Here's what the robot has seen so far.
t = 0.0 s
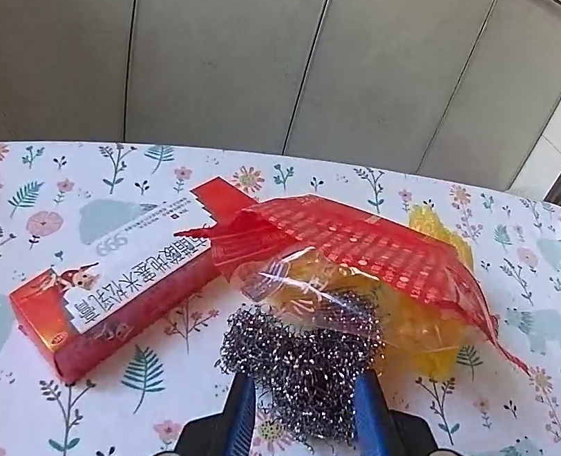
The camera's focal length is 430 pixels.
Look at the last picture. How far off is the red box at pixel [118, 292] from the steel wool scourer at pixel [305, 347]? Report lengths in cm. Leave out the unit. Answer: 8.2
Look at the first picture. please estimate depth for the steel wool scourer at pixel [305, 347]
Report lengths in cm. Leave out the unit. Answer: 15.8
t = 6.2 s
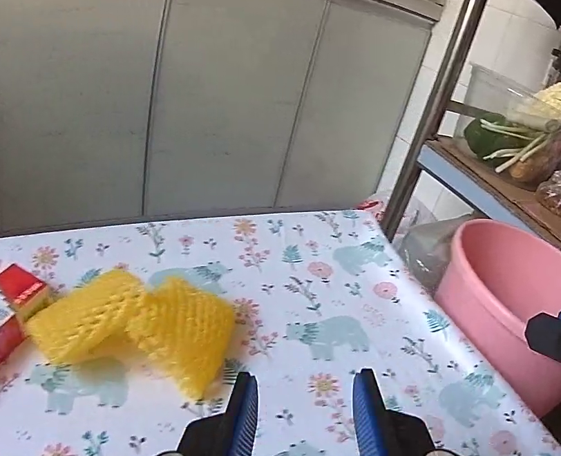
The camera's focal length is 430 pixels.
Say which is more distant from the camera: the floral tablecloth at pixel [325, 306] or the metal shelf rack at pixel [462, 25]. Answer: metal shelf rack
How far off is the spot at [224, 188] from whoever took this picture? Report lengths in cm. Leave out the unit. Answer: 117.4
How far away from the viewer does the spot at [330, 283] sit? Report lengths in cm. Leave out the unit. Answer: 36.0
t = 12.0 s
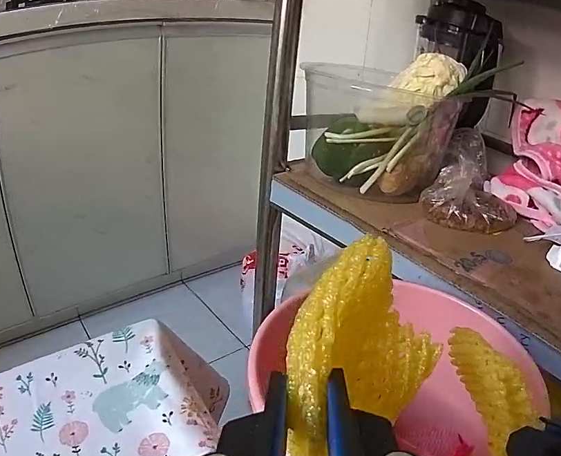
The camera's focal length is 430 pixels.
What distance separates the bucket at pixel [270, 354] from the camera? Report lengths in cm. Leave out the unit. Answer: 29.9
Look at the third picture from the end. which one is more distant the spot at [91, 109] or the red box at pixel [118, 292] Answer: spot at [91, 109]
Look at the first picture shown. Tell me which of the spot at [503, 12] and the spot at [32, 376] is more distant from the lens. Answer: spot at [503, 12]
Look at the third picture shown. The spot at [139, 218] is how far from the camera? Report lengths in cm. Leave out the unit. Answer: 102.6
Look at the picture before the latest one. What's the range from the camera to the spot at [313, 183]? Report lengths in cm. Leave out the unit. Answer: 129.8
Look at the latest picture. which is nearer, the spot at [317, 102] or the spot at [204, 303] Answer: spot at [317, 102]
